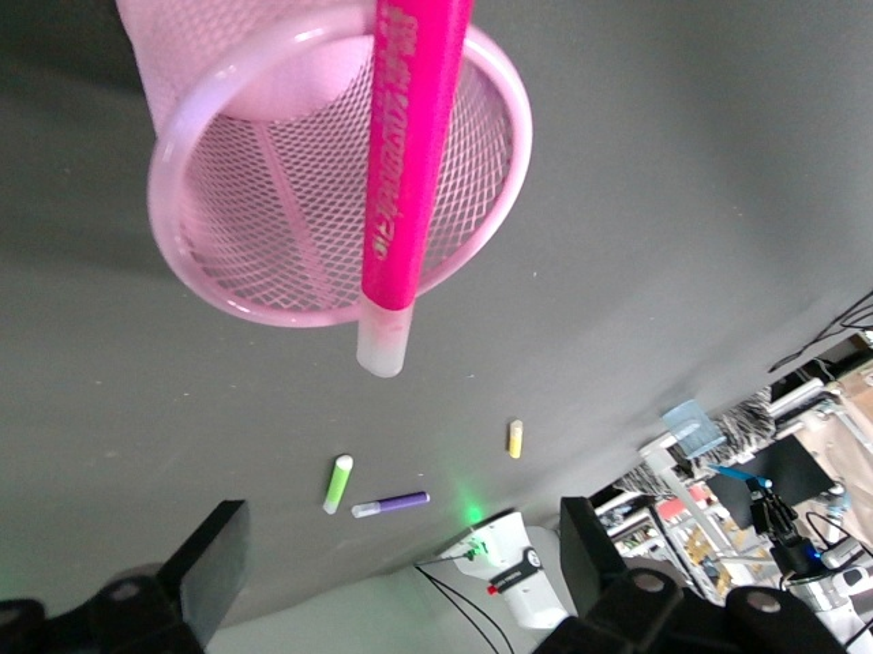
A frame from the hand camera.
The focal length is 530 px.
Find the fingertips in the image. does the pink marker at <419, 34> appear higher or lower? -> Higher.
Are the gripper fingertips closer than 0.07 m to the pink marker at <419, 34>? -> No.
